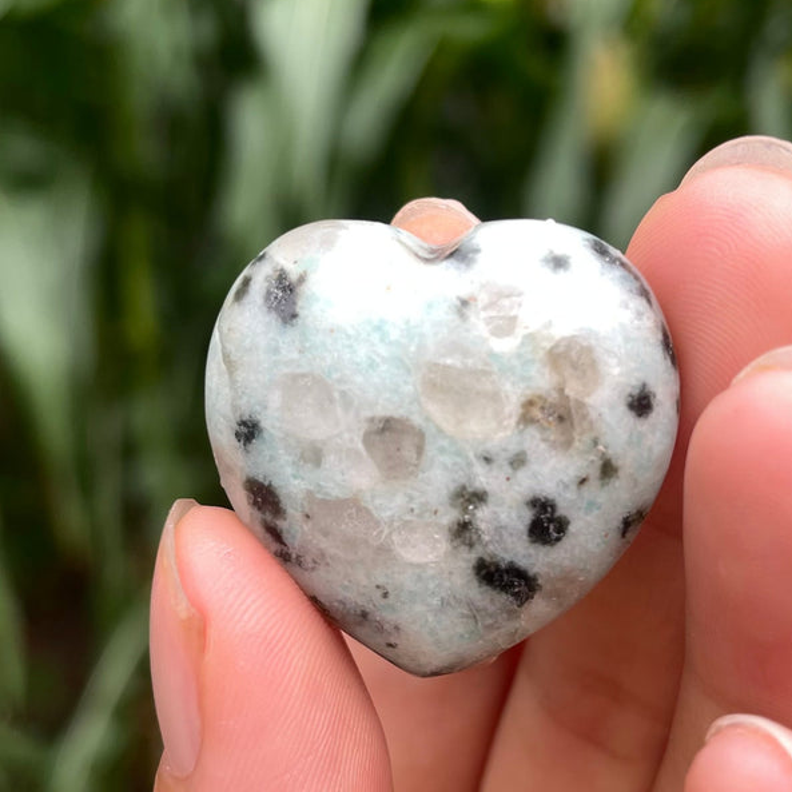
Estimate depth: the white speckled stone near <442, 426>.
4 in
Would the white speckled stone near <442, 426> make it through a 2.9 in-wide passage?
yes
